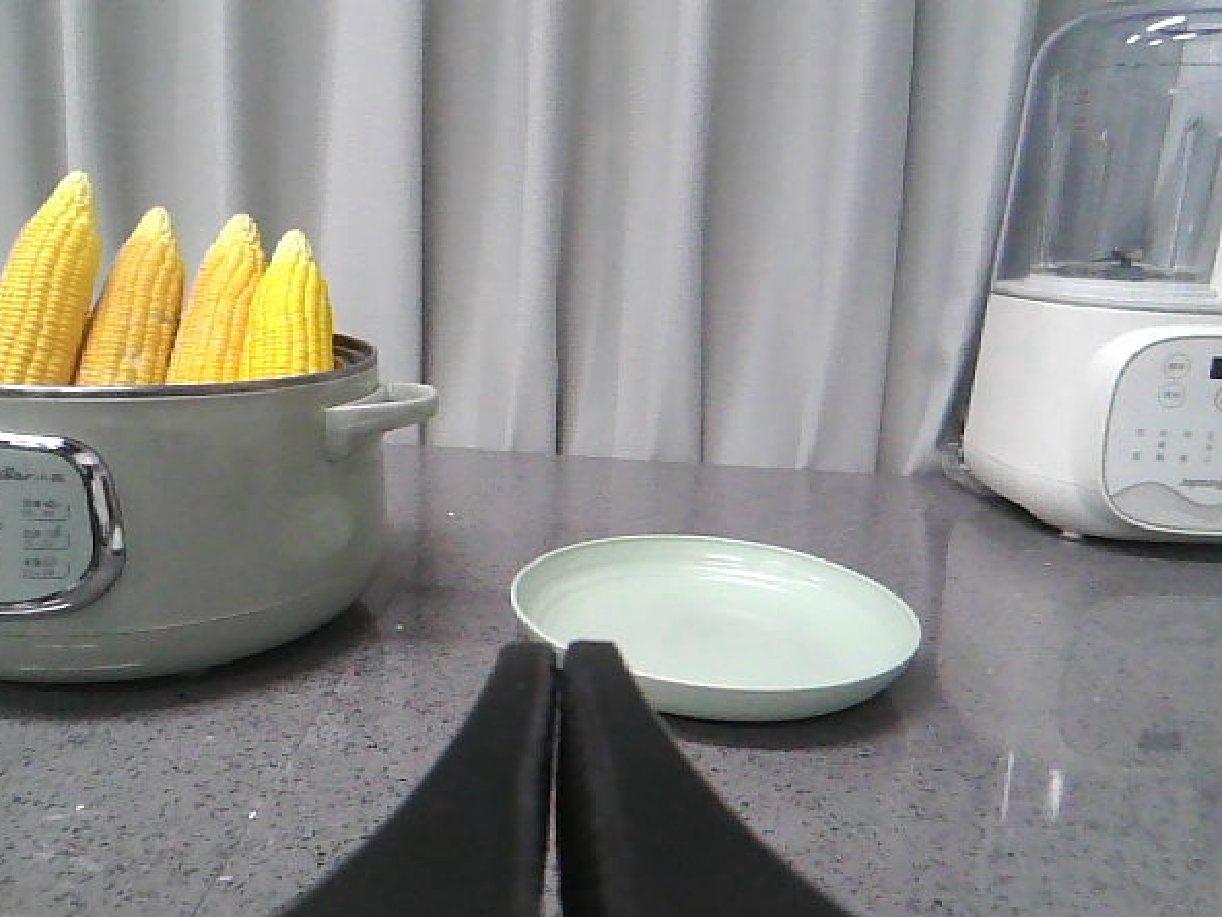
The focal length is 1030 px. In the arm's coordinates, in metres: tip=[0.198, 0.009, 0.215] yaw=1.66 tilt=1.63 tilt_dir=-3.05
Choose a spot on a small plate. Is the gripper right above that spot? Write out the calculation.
Small plate: at (734, 629)
Spot straight below the gripper: below the image
Error right in the image ≈ 0.097 m
Error up in the image ≈ 0.369 m
Image right, in the arm's axes = (cos(yaw), sin(yaw)) = (cos(1.66), sin(1.66)) = (-0.089, 0.996)
Image up, in the arm's axes = (-sin(yaw), cos(yaw)) = (-0.996, -0.089)
Move = error right × image right + error up × image up = 0.097 × (-0.089, 0.996) + 0.369 × (-0.996, -0.089) = (-0.376, 0.064) m
New position = tip + move = (0.198, 0.009) + (-0.376, 0.064) = (-0.178, 0.073) m
Distance to move = √((-0.376)² + 0.064²) = 0.381 m
Lined up (within 0.02 m)? 0.381 ≥ 0.02, so no
